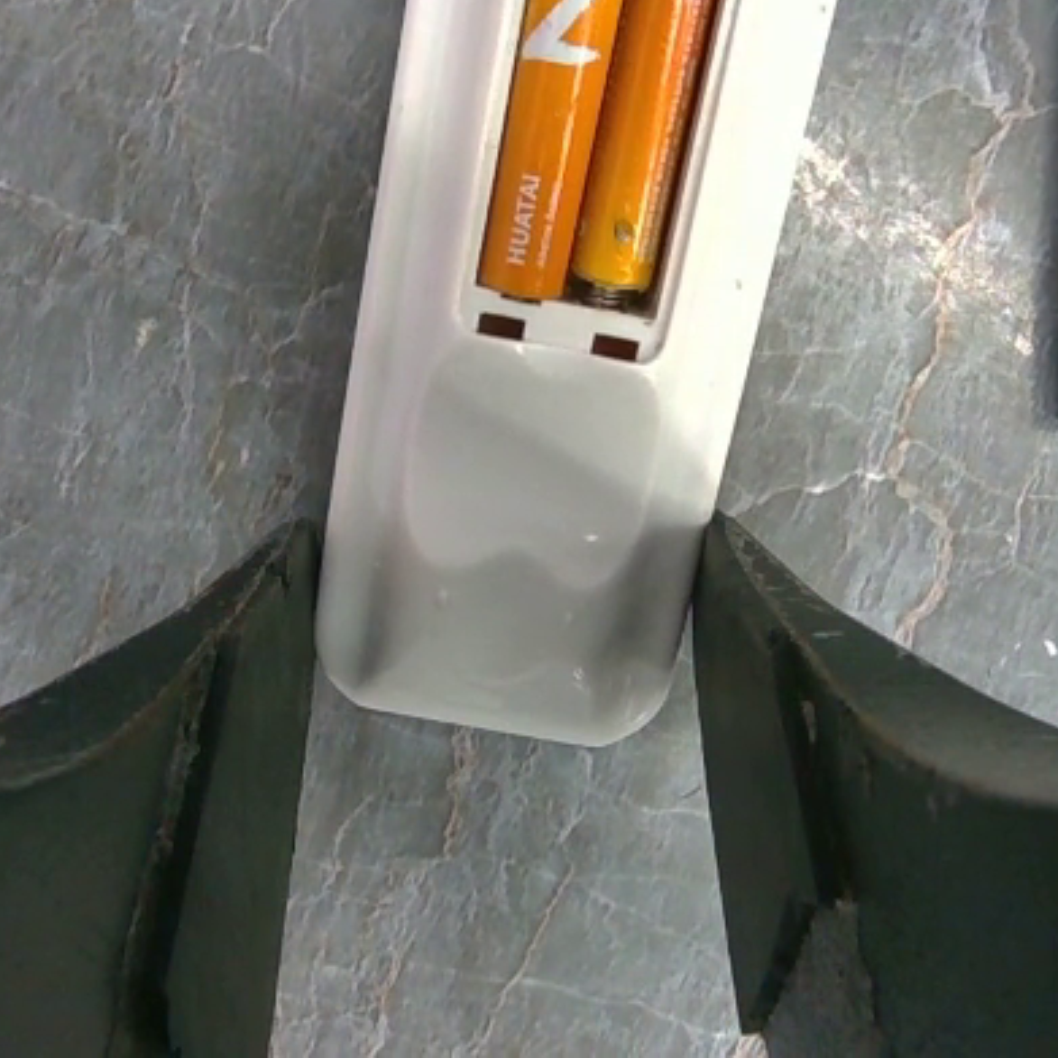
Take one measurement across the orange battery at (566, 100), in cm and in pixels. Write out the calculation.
Actual size ≈ 1.0 cm
Edge pixels: (510, 89), (598, 107)
Size in pixels = √((598 - 510)² + (107 - 89)²) = 90 px
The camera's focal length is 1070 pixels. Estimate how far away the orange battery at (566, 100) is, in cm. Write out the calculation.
Depth = focal length × actual size / size in pixels = 1070 × 1.0 / 90 = 11.9 cm
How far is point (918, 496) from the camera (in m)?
0.151
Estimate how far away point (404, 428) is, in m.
0.131
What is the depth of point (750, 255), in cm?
12.8
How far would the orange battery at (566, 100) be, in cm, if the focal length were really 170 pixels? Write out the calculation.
Depth = focal length × actual size / size in pixels = 170 × 1.0 / 90 = 1.9 cm
